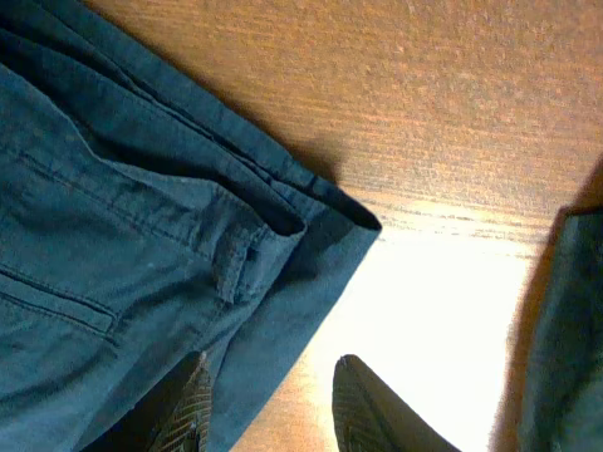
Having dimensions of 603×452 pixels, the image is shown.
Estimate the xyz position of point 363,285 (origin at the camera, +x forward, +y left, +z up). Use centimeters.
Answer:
(24.6, -3.6, -3.5)

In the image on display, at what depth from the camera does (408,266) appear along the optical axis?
9.61 inches

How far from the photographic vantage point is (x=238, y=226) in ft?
0.714

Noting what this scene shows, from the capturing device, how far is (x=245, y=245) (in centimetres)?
21.8

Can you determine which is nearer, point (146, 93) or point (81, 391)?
point (146, 93)

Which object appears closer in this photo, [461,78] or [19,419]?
[461,78]

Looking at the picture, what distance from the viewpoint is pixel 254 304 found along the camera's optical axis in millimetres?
226

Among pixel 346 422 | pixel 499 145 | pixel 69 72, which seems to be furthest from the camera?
pixel 499 145

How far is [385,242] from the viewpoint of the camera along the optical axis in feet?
0.780

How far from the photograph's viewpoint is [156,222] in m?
0.217

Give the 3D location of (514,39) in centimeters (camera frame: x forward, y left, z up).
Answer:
(20.6, -10.4, 9.1)

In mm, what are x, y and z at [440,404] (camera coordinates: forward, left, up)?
(280, -93, -120)

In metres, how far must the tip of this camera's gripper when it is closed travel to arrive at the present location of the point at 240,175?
0.137

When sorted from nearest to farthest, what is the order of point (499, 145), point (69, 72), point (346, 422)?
point (346, 422) < point (69, 72) < point (499, 145)

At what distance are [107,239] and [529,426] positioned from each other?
11.07 inches

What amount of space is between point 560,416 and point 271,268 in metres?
0.186

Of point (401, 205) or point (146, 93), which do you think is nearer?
point (146, 93)

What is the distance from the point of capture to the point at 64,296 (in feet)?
0.729

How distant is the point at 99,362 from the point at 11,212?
99 mm

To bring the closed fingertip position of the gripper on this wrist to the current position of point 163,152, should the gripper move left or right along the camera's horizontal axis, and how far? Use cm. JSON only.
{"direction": "left", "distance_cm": 6.5}

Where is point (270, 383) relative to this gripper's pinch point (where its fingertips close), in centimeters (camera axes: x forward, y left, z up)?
(14.8, 1.1, -6.0)

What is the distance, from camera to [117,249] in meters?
0.218

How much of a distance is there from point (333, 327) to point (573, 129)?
0.170 m

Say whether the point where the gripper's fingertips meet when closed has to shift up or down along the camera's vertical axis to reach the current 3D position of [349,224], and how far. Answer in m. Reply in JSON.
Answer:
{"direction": "up", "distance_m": 0.035}

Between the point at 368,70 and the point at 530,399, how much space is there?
22.2 centimetres

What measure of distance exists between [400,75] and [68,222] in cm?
19.1

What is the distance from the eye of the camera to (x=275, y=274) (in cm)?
22.5
